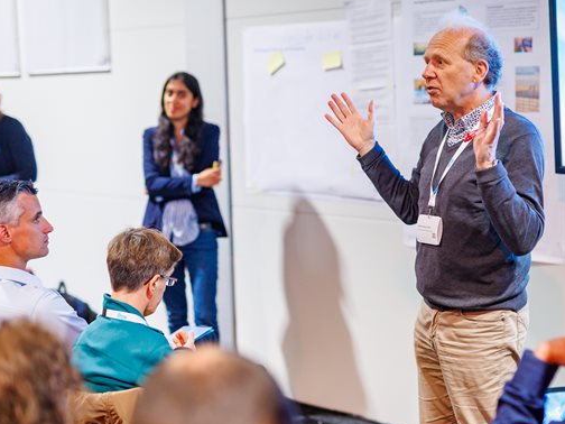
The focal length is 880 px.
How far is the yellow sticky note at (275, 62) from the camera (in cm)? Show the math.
Opposite edges: (275, 51), (275, 74)
True size ~ 10.3 cm
Size in the image = 74 - 51 = 23 px
Distance = focal length * true size / size in the image = 880 * 10.3 / 23 = 394.1 cm
